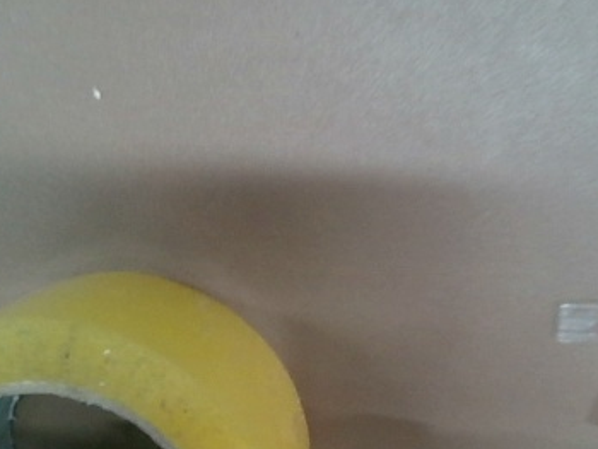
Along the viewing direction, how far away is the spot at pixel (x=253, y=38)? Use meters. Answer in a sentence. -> The distance between the lens and the spot at pixel (x=253, y=38) is 0.174 m.
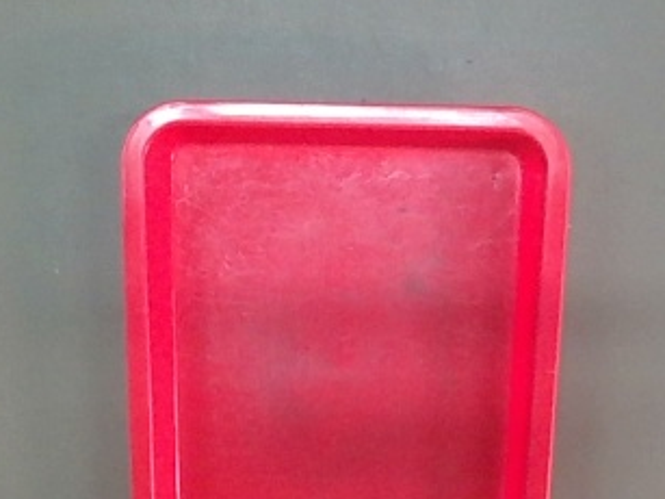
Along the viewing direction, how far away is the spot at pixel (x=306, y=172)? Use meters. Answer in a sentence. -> The distance between the lens and the spot at pixel (x=306, y=172) is 0.529 m.
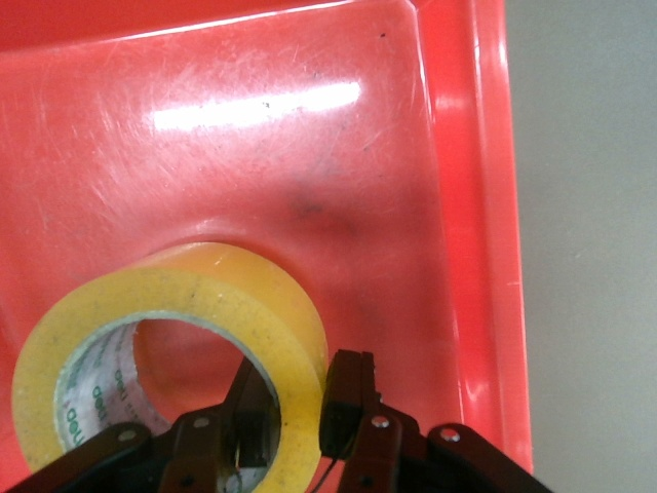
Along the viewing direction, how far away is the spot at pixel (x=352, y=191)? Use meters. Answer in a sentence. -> The distance between the lens and the spot at pixel (x=352, y=191) is 0.188 m.
